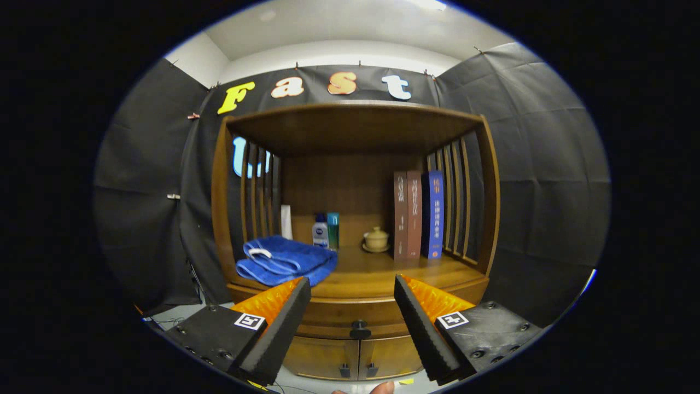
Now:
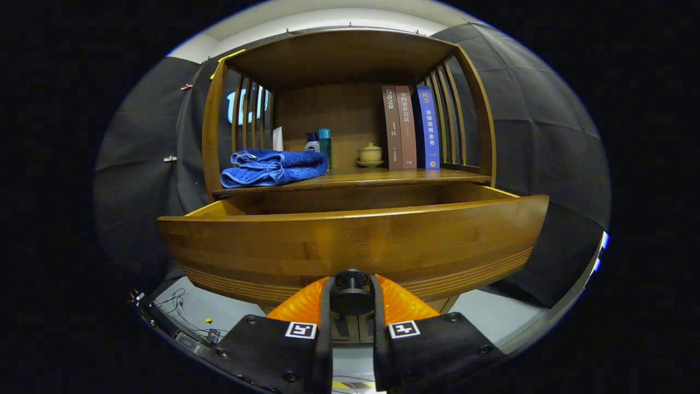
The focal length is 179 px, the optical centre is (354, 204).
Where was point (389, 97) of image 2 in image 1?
[400, 186]
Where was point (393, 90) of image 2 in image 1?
[405, 177]
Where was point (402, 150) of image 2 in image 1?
[408, 243]
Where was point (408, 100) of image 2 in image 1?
[419, 189]
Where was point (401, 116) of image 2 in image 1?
[410, 208]
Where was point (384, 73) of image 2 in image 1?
[395, 146]
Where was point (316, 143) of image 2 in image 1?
[324, 226]
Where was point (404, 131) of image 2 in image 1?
[411, 225]
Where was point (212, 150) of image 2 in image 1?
[224, 244]
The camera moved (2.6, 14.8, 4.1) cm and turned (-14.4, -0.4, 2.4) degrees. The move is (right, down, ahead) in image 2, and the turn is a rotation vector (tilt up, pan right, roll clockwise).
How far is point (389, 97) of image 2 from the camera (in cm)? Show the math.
In image 1: (400, 186)
Lens distortion: too large to triangulate
Depth ≈ 37.3 cm
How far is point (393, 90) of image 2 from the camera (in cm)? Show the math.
In image 1: (405, 177)
Lens distortion: too large to triangulate
Depth ≈ 36.7 cm
